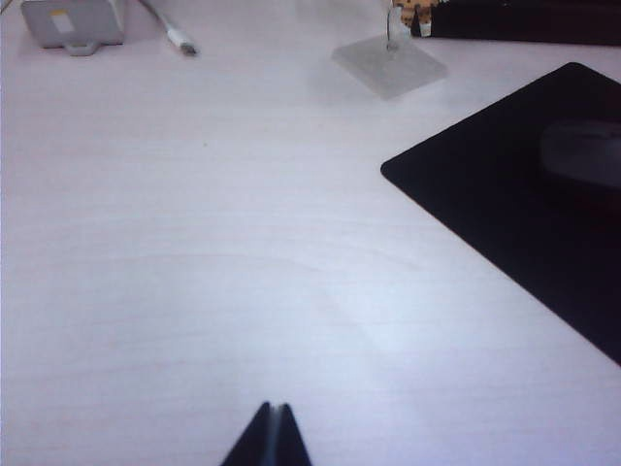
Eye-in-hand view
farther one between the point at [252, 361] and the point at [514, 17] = point at [514, 17]
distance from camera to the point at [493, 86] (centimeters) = 31.9
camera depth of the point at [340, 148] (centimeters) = 26.4
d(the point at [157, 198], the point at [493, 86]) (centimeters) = 24.4
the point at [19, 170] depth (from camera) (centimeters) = 23.4
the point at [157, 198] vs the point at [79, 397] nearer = point at [79, 397]
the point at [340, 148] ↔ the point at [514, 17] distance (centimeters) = 20.8
